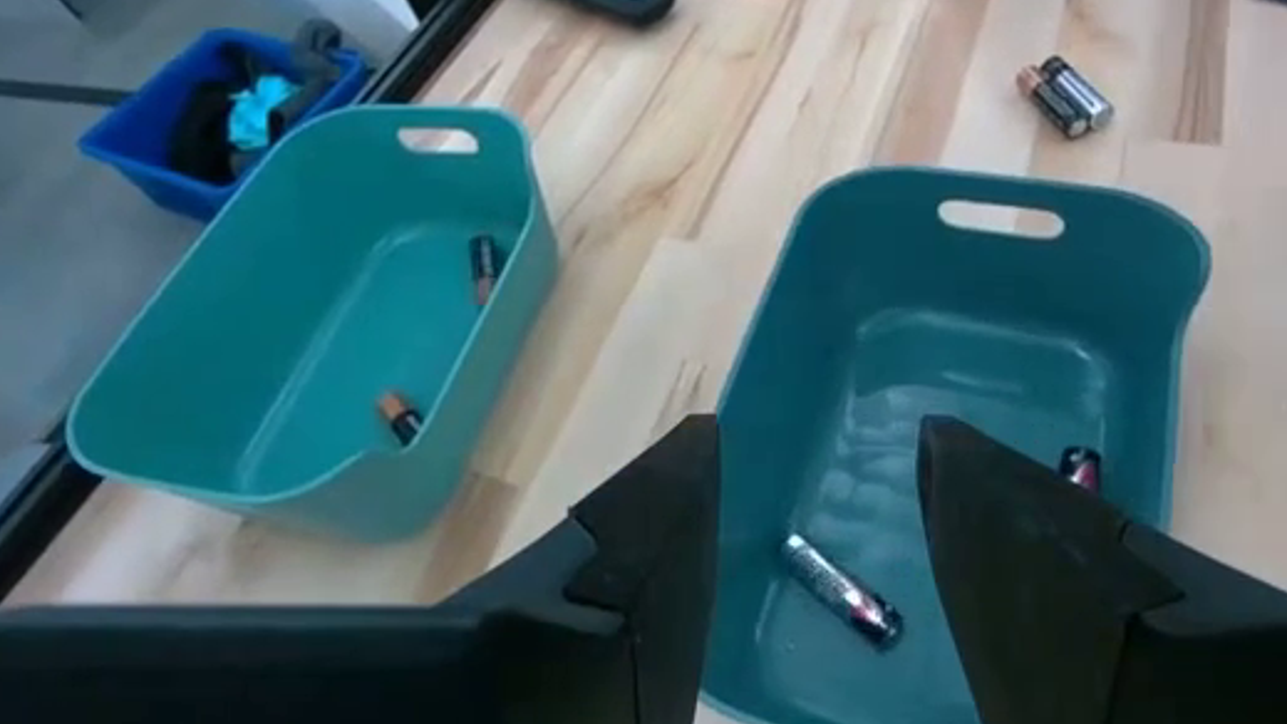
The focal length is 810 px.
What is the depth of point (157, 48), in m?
2.600
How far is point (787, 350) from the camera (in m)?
0.309
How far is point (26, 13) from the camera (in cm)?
288.4
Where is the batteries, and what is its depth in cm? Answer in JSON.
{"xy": [839, 591], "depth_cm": 29.2}
